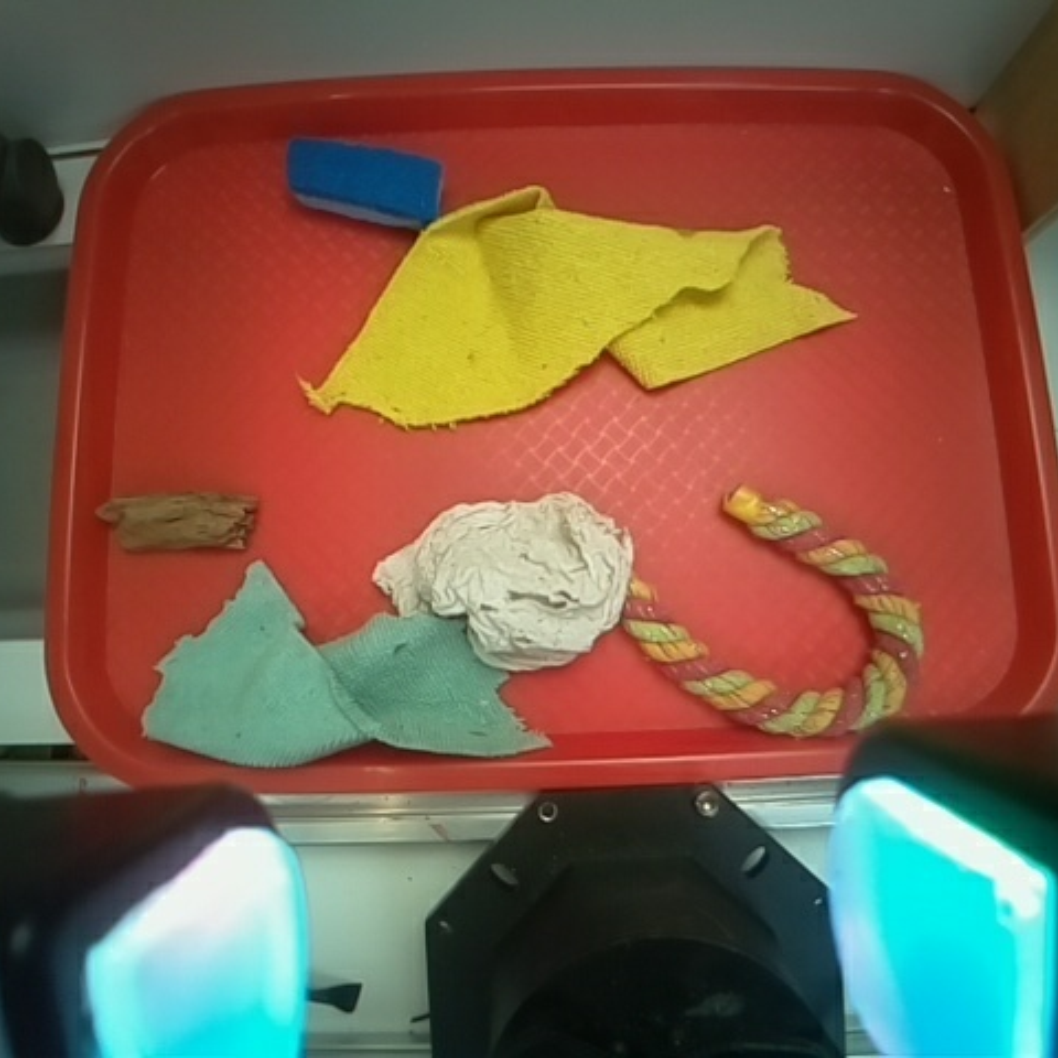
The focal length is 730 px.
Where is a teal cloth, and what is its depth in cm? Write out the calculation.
Location: (250, 695)
Opposite edges: (178, 642), (533, 749)
Size in pixels = sqrt((533 - 178)**2 + (749 - 642)**2) = 371 px
Physical size ~ 14.7 cm
Distance from the camera = focal length * physical size / size in pixels = 730 * 14.7 / 371 = 28.9 cm
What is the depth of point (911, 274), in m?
0.305
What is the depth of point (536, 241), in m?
0.283
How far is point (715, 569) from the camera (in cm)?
28.8
